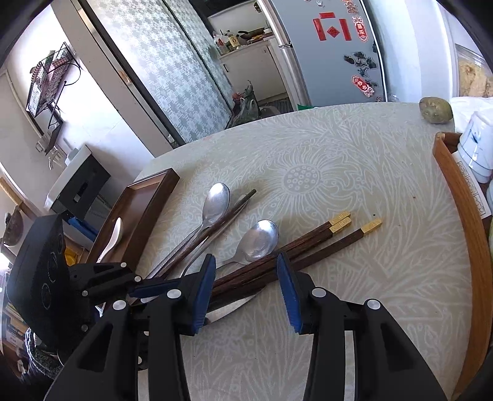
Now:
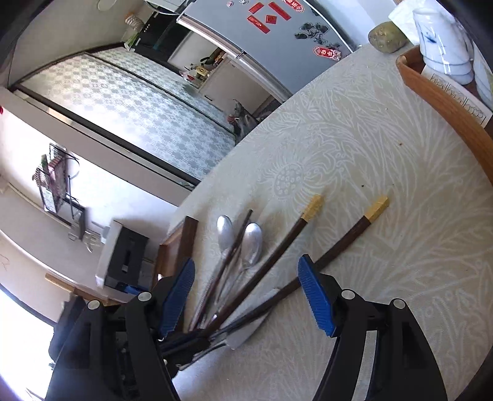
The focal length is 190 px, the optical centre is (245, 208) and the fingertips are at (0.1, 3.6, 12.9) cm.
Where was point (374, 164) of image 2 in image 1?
[388, 202]
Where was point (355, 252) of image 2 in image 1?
[354, 268]
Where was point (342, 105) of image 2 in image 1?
[373, 139]
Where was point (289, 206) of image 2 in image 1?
[297, 202]
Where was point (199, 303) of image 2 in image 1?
[159, 265]
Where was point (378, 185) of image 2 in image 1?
[388, 220]
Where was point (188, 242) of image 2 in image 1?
[162, 196]
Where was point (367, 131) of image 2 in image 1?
[389, 173]
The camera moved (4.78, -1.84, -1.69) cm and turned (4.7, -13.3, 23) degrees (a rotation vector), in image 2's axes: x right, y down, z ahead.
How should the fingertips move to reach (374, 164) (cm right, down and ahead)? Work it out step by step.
In image 1: (388, 202)
Lens distortion: too large to triangulate
Depth by eye ≈ 12.9 cm
Right of the camera ≈ 10.8 cm
Down from the camera ≈ -3.7 cm
Offset = (right, down, depth) - fingertips = (10.8, -3.7, 12.9) - (0.1, 3.6, 12.9) = (10.7, -7.3, 0.0) cm
Is that point where the fingertips would close? no
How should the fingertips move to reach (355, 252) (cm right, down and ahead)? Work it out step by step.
In image 1: (354, 268)
Lens distortion: too large to triangulate
Depth by eye ≈ 11.7 cm
Right of the camera ≈ 7.9 cm
Down from the camera ≈ 3.2 cm
Offset = (right, down, depth) - fingertips = (7.9, 3.2, 11.7) - (0.1, 3.6, 12.9) = (7.8, -0.4, -1.2) cm
Is that point where the fingertips would close? no
